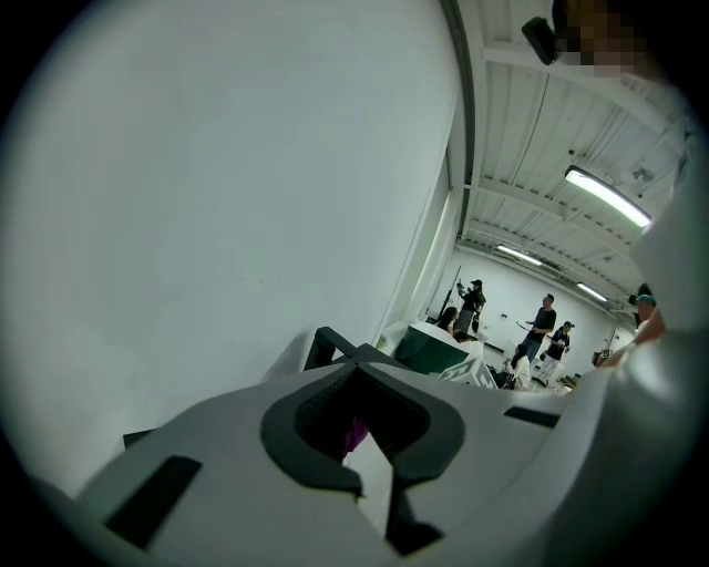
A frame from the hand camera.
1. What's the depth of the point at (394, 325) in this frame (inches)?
From the lens, the point at (394, 325) is about 86.5 in away.
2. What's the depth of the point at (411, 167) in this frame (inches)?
From the lens, the point at (411, 167) is about 20.0 in away.
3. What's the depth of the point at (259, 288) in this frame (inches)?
From the lens, the point at (259, 288) is about 9.2 in away.
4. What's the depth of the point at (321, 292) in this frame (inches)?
From the lens, the point at (321, 292) is about 14.4 in away.
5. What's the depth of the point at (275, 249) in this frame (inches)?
From the lens, the point at (275, 249) is about 9.2 in away.
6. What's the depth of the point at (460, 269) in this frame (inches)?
From the lens, the point at (460, 269) is about 181.1 in away.
